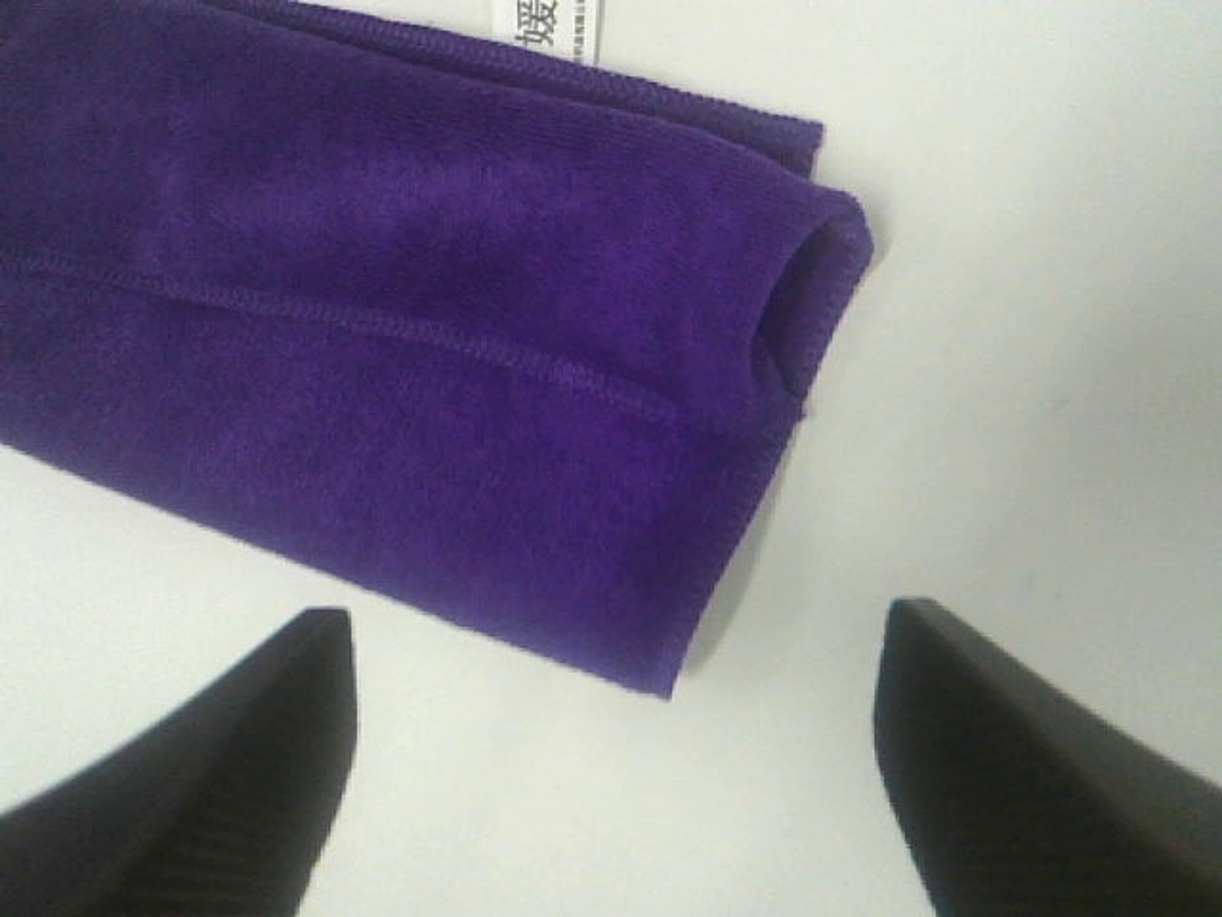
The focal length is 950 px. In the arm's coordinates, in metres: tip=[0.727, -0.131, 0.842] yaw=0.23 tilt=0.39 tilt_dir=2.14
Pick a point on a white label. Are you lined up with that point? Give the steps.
White label: at (558, 37)
Where the gripper would land: (658, 565)
Offset right in the picture ≈ -0.025 m
Offset up in the picture ≈ 0.122 m
Picture right, in the arm's axes = (cos(yaw), sin(yaw)) = (cos(0.23), sin(0.23)) = (0.974, 0.228)
Picture up, in the arm's axes = (-sin(yaw), cos(yaw)) = (-0.228, 0.974)
Move = offset right * picture right + offset up * picture up = -0.025 * (0.974, 0.228) + 0.122 * (-0.228, 0.974) = (-0.052, 0.113) m
Target = tip + move = (0.727, -0.131) + (-0.052, 0.113) = (0.675, -0.018) m
Length of the move = sqrt((-0.052)^2 + 0.113^2) = 0.124 m
Lined up (within 0.02 m)? 0.124 >= 0.02, so no
